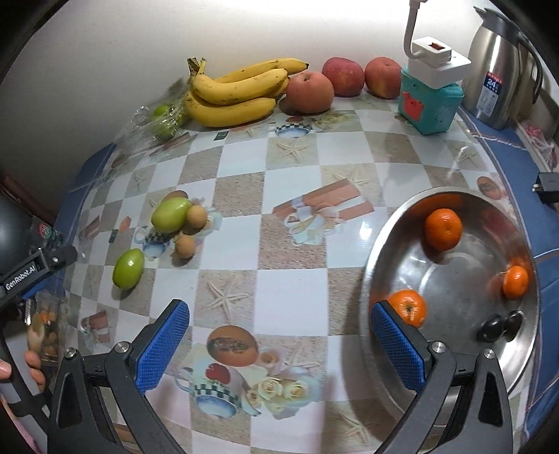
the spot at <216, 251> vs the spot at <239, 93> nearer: the spot at <216, 251>
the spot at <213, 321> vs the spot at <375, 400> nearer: the spot at <375, 400>
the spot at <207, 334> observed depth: 0.193 m
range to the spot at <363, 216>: 0.207 m
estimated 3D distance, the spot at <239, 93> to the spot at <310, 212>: 0.223 m
